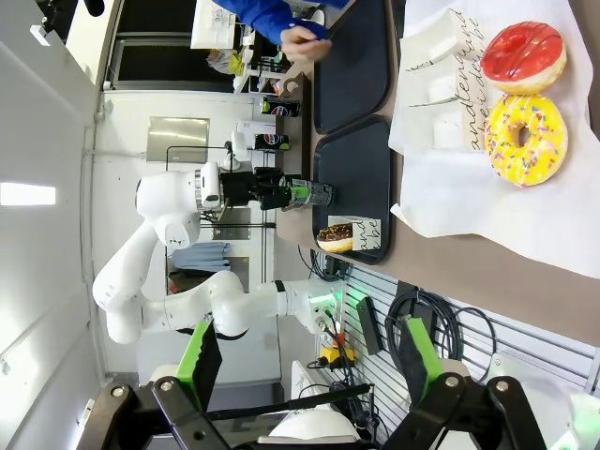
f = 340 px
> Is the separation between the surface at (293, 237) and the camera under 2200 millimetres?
Yes
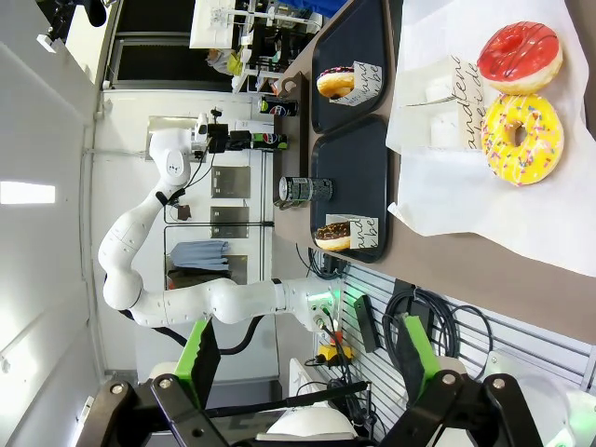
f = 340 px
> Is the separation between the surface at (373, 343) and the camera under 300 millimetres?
No
